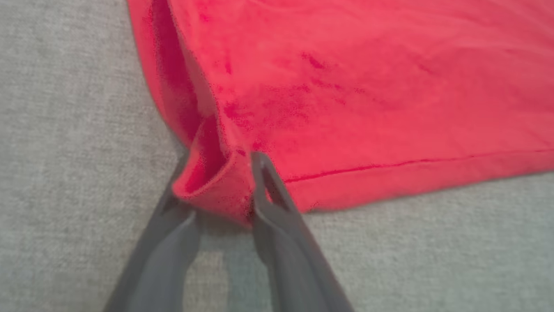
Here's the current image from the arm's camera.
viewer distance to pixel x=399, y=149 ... 13.5 centimeters
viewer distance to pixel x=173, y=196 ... 8.2 centimeters
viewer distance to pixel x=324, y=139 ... 12.4 centimeters
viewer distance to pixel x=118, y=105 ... 10.1 centimeters
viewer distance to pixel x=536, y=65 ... 19.0 centimeters
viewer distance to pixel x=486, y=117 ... 16.1 centimeters
